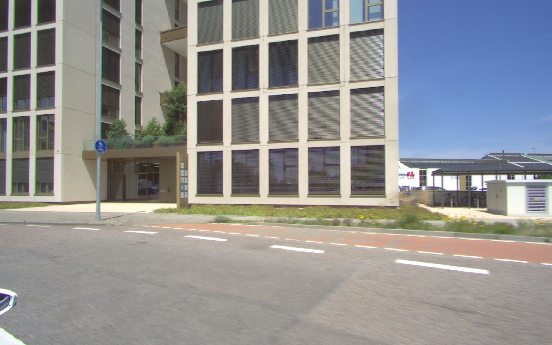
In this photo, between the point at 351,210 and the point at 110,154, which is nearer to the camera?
the point at 351,210

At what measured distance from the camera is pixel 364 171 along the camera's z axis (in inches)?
723

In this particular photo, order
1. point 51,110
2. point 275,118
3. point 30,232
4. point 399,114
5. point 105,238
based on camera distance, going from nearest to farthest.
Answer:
point 105,238
point 30,232
point 399,114
point 275,118
point 51,110

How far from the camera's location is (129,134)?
30510 millimetres

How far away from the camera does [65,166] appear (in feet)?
80.2

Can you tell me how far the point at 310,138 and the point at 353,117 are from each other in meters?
2.98

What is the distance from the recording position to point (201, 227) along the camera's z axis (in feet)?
34.7

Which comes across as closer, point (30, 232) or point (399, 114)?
point (30, 232)

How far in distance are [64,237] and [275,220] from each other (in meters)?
6.98

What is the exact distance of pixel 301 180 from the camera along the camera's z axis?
755 inches

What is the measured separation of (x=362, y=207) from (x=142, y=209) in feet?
46.0

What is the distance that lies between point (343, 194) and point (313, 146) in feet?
11.6

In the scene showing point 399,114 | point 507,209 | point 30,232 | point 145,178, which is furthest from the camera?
point 145,178

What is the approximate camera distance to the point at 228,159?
20.5m

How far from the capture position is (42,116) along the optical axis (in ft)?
83.9

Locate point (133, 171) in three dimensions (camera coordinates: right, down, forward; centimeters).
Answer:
(-1339, -8, 2753)

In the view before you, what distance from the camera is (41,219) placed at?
519 inches

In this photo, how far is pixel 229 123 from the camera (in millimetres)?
20638

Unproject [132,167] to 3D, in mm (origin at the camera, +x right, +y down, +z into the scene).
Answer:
(-15660, -500, 31737)

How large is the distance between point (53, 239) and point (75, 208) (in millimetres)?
13749

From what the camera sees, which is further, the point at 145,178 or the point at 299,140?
the point at 145,178

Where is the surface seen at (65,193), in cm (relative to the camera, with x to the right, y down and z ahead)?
(-1764, 170, 2440)

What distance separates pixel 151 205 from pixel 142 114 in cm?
1460
